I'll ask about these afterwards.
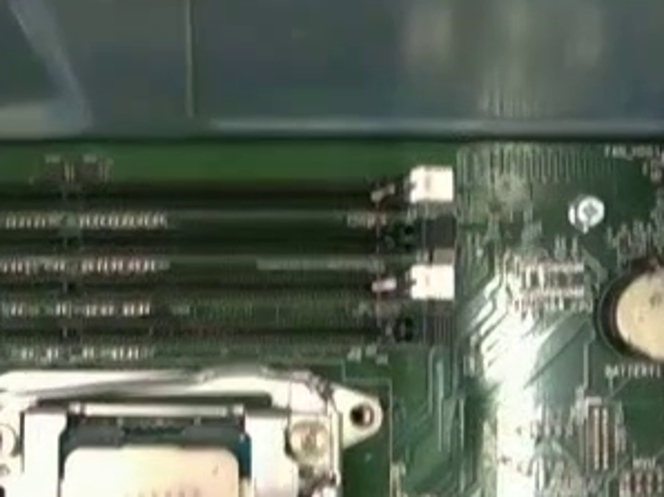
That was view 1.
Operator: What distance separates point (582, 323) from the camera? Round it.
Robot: 8 inches
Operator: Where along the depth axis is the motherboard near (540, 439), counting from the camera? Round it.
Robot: 8 inches
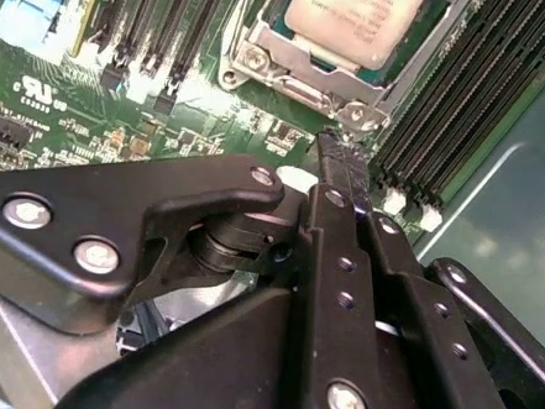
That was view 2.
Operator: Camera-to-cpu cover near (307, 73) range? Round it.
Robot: 7 inches
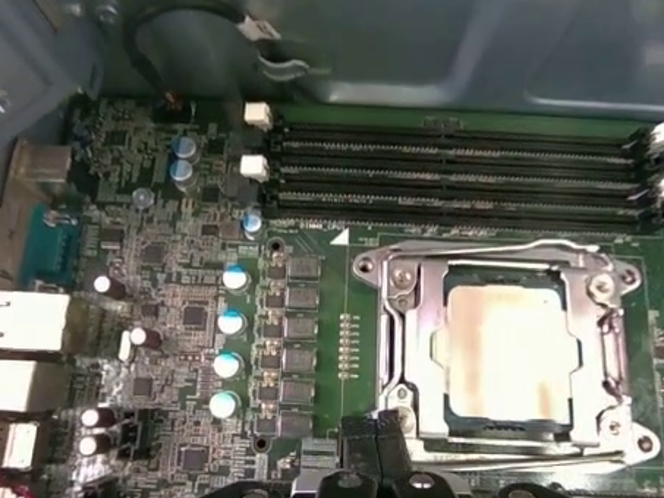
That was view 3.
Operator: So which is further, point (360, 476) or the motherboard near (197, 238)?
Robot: The motherboard near (197, 238)
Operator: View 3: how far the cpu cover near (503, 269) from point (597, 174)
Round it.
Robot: 2 inches
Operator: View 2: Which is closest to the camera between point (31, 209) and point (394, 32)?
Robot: Point (31, 209)
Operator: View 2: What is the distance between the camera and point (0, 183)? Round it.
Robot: 3 inches
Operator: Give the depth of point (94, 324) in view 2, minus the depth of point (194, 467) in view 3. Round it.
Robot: -5 inches
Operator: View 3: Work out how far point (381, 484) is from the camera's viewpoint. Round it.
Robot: 5 inches
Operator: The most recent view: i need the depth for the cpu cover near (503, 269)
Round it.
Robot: 8 inches
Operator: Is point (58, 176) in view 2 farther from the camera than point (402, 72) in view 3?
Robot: No
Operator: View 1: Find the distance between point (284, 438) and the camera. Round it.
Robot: 8 inches
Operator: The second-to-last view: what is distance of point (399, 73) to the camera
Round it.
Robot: 8 inches
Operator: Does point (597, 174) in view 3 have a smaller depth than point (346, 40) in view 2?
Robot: No
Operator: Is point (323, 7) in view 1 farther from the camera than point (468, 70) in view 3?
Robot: No
